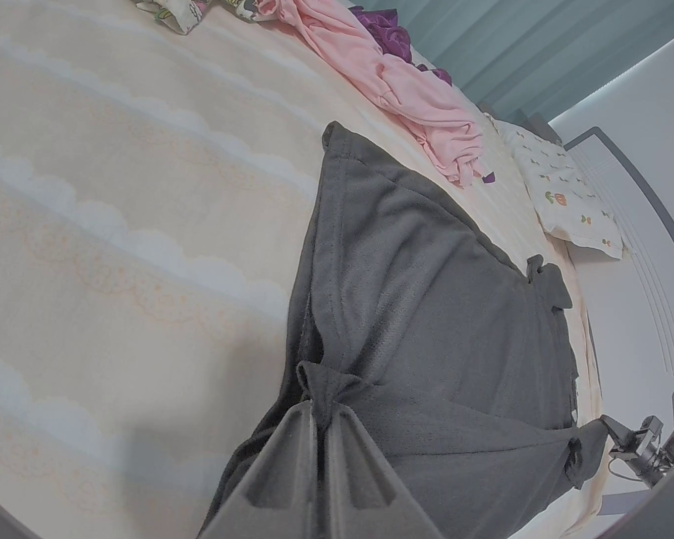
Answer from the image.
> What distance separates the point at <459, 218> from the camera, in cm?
24.1 cm
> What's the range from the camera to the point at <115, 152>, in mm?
94 mm
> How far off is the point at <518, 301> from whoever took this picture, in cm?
27.8 cm
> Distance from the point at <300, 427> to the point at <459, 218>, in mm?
238 mm
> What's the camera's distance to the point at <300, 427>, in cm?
7.1 cm
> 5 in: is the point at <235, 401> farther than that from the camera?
No
